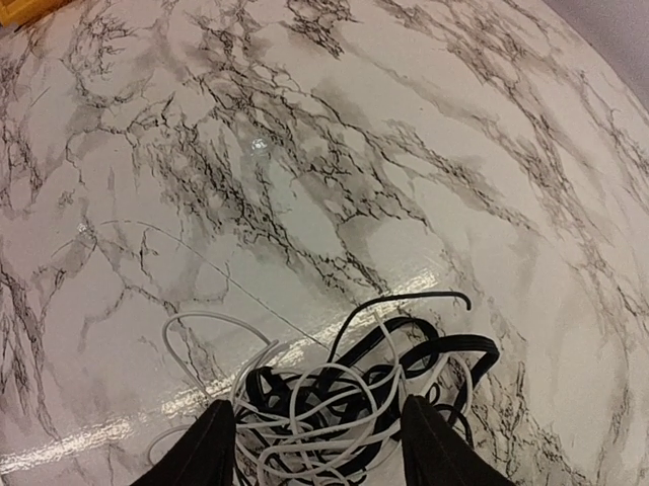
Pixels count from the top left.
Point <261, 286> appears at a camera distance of 19.3 centimetres.
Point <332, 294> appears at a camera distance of 19.1 centimetres.
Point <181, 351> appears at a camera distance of 18.0 centimetres.
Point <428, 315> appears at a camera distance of 18.7 centimetres.
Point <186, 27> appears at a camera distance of 27.2 centimetres.
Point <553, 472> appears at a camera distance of 15.1 centimetres.
